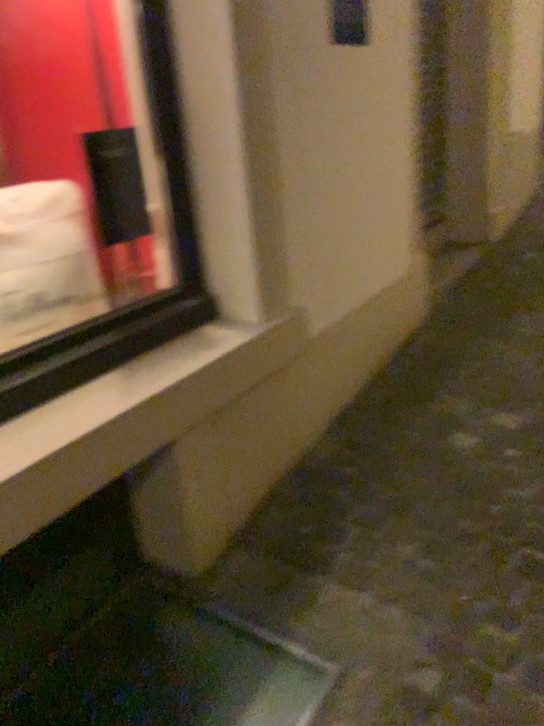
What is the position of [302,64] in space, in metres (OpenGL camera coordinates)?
(0.10, 0.96, -2.03)

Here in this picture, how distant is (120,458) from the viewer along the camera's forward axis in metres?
1.51

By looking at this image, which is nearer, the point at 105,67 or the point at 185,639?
the point at 185,639

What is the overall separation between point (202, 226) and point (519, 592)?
131 centimetres

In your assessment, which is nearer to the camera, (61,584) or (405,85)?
(61,584)

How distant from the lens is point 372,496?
2025 millimetres

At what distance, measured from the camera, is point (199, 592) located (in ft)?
5.77

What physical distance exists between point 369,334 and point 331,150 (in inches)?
34.2

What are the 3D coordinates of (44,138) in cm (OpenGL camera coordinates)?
(-77, 76, -213)

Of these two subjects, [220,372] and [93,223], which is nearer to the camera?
[220,372]

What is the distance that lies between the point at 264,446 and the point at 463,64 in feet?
9.29

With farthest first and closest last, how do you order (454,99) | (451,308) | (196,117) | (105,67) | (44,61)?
(454,99)
(451,308)
(44,61)
(105,67)
(196,117)

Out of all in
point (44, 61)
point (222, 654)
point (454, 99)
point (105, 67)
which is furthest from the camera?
point (454, 99)

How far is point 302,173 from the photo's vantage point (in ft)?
6.98

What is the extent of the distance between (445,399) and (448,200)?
1981 mm

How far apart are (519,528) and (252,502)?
32.1 inches

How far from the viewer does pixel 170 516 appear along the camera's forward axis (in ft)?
5.77

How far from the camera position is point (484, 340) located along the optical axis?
2892 millimetres

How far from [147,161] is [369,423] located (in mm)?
1233

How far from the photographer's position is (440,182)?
13.1ft

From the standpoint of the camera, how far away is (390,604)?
5.42ft

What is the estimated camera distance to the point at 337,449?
227cm

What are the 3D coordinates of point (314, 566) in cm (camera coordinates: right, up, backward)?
(12, -57, -180)
